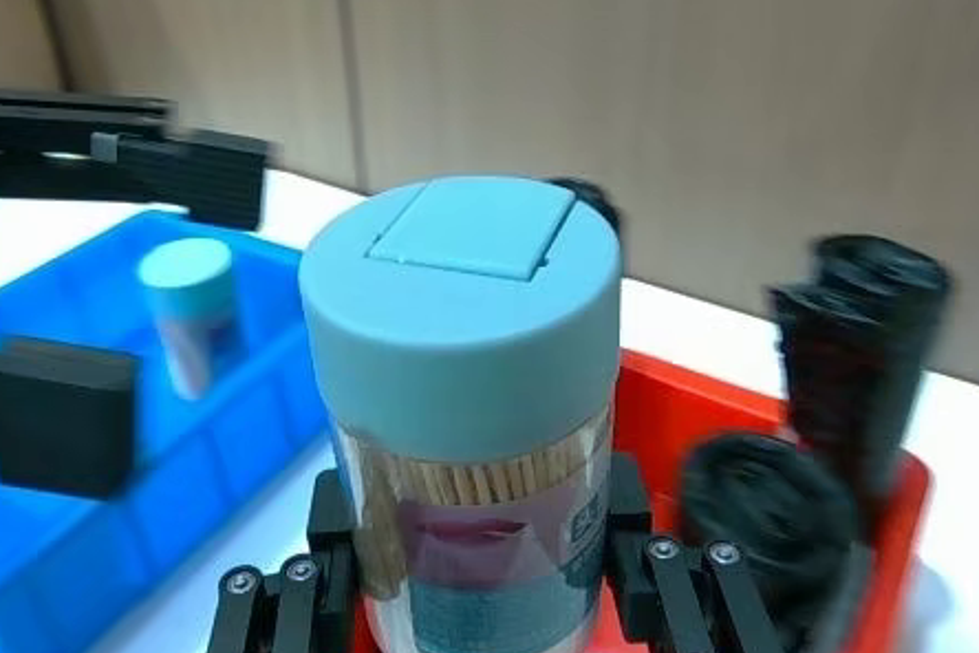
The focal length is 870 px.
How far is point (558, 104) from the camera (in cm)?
56.5
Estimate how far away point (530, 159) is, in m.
0.60
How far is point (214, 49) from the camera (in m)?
0.74
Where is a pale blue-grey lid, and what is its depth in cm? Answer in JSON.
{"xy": [464, 290], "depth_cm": 11.3}
